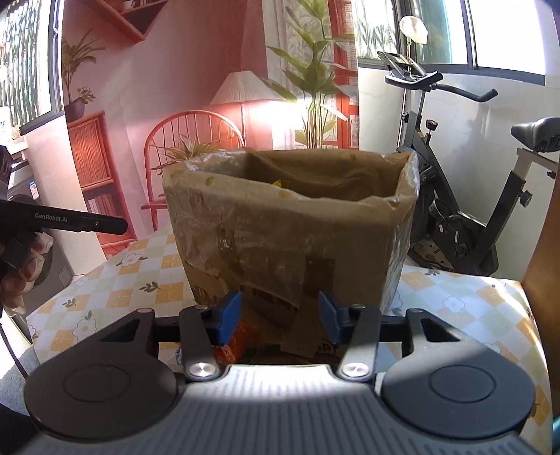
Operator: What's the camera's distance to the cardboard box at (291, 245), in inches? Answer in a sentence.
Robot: Seen from the camera, the cardboard box at (291, 245) lies at a depth of 9 in.
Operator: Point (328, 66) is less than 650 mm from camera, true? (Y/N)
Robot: N
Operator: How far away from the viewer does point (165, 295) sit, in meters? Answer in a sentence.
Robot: In this image, the depth of point (165, 295) is roughly 0.45 m.
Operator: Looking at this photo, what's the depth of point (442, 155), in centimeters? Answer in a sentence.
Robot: Point (442, 155) is at a depth of 121 cm.
